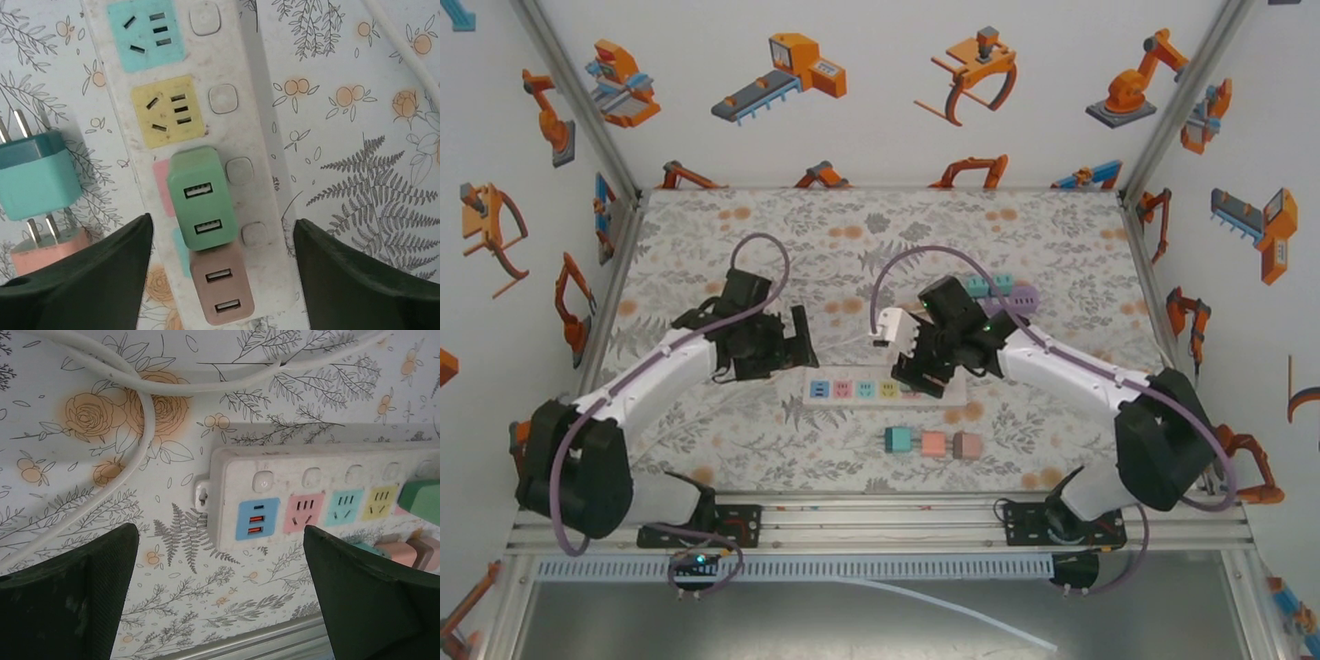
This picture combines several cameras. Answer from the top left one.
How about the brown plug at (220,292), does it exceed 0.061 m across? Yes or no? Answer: no
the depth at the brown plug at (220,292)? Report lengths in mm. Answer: 156 mm from the camera.
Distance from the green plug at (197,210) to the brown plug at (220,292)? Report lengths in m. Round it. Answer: Looks like 0.04 m.
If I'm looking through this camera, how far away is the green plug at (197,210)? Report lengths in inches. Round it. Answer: The green plug at (197,210) sits about 6 in away.
